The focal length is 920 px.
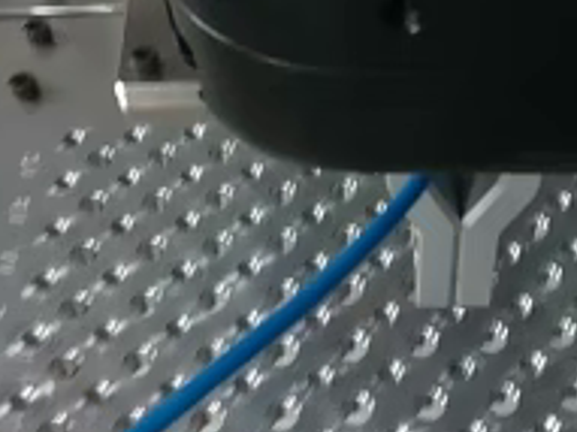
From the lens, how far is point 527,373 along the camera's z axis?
9.86 inches

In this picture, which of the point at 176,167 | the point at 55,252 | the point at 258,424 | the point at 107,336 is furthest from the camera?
the point at 176,167

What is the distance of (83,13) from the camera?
1.216 ft

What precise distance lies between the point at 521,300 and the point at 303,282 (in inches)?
2.56

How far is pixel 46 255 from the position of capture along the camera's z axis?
0.950 ft

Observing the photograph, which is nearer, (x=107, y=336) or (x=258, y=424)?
(x=258, y=424)

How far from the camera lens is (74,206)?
30.2cm

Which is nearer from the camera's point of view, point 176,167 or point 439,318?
point 439,318

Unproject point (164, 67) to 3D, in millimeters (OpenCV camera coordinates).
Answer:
(-44, -53, 337)

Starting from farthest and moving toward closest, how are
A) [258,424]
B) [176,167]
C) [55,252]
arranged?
[176,167]
[55,252]
[258,424]

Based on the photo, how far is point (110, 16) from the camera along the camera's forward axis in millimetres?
367

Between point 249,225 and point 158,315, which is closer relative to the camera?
point 158,315

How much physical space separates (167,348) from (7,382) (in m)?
0.043

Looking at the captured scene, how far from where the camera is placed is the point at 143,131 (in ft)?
1.067

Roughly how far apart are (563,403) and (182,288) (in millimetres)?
115

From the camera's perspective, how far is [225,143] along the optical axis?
1.039ft

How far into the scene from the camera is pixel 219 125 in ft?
1.058

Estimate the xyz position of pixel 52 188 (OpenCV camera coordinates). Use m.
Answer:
(-0.076, -0.009, 0.308)

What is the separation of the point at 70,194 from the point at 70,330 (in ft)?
0.177

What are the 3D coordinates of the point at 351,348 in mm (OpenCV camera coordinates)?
(18, 38, 258)

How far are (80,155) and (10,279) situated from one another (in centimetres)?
5.3

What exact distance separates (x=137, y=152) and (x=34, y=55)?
0.224 ft

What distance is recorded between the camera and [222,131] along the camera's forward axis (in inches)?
12.61
